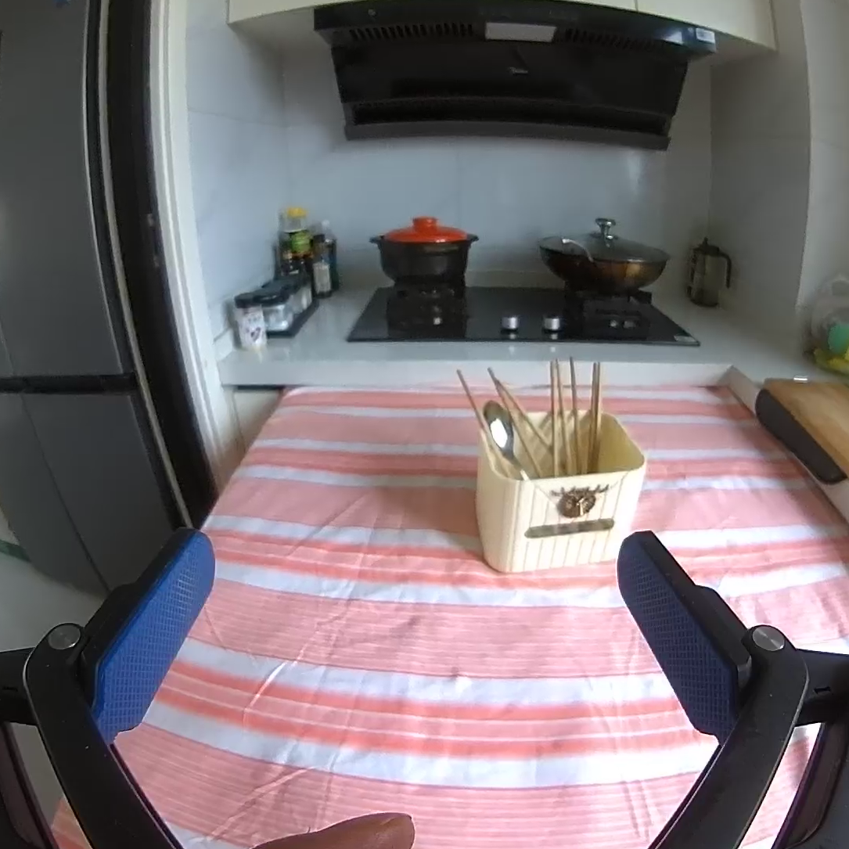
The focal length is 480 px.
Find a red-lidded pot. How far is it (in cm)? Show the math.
Location: (427, 250)
Edges: (378, 249), (468, 251)
Apparent size = √((468 − 378)² + (251 − 249)²) = 90 px
True size ≈ 19.8 cm
Distance from the camera = focal length × true size ÷ apparent size = 480 × 19.8 ÷ 90 = 105.6 cm
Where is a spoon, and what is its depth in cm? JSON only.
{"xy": [501, 430], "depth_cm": 51.7}
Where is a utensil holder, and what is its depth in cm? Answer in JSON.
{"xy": [571, 519], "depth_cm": 44.6}
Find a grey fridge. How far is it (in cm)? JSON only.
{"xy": [10, 282], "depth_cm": 78.8}
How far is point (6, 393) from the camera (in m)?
0.923
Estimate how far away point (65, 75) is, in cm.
58.6
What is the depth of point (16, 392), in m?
0.916
